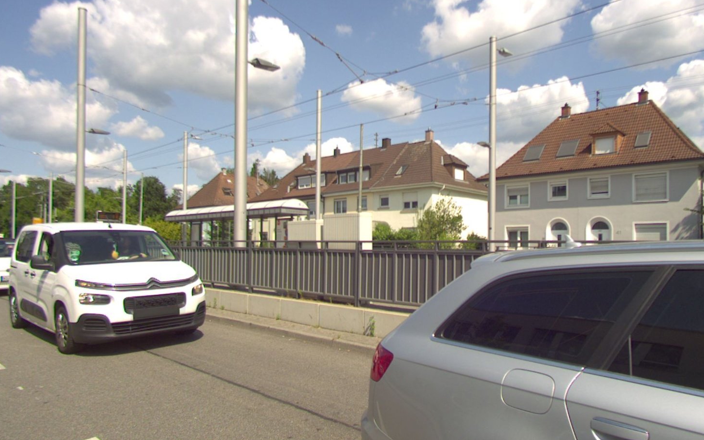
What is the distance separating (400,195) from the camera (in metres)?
40.3

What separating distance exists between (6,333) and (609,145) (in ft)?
103

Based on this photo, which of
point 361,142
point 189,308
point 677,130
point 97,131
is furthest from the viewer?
point 361,142

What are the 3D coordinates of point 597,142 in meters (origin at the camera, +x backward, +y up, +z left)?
(-30.13, 4.84, -15.80)

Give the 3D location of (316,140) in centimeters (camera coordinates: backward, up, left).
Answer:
(-2443, 383, 173)

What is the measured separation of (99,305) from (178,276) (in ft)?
3.61

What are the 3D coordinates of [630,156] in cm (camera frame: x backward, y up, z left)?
(-2802, 372, -1672)

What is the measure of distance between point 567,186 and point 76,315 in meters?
29.8

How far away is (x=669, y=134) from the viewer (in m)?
27.9

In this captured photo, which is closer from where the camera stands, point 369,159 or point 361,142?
point 361,142

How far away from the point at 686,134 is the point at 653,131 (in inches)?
82.7

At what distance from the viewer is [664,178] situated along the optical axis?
26.5 metres

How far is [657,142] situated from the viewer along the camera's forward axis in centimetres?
2792

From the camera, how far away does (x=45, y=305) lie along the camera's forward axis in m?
7.03

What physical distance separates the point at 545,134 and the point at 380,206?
48.1 ft

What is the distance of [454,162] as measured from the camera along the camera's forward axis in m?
41.1

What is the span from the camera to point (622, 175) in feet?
91.7

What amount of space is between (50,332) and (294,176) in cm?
4920

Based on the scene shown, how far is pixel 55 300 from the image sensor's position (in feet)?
22.6

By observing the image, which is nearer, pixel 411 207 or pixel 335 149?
pixel 411 207

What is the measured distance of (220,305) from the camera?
31.3 feet

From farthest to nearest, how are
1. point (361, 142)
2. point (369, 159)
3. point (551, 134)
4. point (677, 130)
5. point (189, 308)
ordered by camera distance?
point (369, 159) → point (361, 142) → point (551, 134) → point (677, 130) → point (189, 308)
